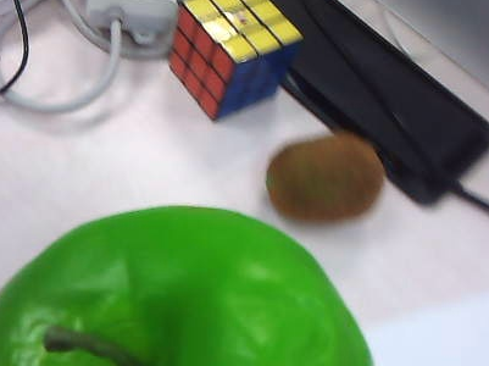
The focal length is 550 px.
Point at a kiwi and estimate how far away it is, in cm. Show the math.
Position in the image: (326, 178)
Opposite edges: (267, 194), (383, 166)
Span in pixels = sqrt((383 - 267)^2 + (194 - 166)^2) = 119 px
Physical span ≈ 6.7 cm
Depth = focal length * physical span / span in pixels = 550 * 6.7 / 119 = 31.0 cm
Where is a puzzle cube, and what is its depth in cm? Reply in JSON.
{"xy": [231, 44], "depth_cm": 32.8}
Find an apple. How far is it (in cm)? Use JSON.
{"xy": [165, 355], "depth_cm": 8.8}
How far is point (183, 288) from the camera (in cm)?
9.3
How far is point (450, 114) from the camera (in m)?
0.41
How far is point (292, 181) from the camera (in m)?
0.31
